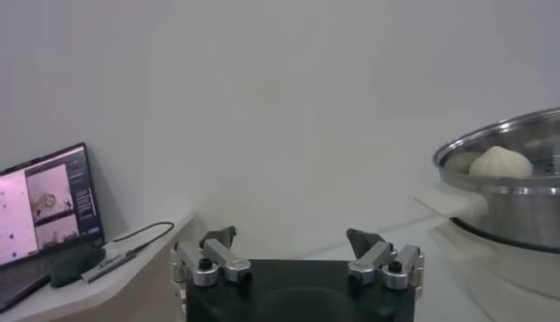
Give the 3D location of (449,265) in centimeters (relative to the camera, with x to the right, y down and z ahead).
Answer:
(30.0, 18.4, 50.9)

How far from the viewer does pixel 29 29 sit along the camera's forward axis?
68.7 cm

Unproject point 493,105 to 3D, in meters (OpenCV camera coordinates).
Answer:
(0.462, -0.124, 0.622)

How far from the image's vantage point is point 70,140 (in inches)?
28.21

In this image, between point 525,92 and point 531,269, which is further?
point 525,92

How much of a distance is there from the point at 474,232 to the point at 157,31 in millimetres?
725

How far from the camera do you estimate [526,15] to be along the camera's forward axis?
1.914 feet

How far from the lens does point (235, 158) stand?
2.281ft

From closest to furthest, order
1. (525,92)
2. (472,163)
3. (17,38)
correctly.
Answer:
(472,163)
(525,92)
(17,38)

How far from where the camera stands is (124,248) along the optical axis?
532mm

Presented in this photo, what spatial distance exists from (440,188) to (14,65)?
96.0cm

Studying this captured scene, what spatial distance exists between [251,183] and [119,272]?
0.34 m

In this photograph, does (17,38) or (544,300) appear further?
(17,38)

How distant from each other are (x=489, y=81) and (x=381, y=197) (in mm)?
340

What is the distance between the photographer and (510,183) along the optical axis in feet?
0.88

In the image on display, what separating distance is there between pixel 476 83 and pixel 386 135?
217 mm

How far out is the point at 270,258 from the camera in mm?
729

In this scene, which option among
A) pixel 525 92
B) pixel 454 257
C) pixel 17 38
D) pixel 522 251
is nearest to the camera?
pixel 522 251

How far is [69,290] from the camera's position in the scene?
43.1cm

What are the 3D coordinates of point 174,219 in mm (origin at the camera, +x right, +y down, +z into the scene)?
(-250, 133, 671)

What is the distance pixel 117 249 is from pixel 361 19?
27.17 inches

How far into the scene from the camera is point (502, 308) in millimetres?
345
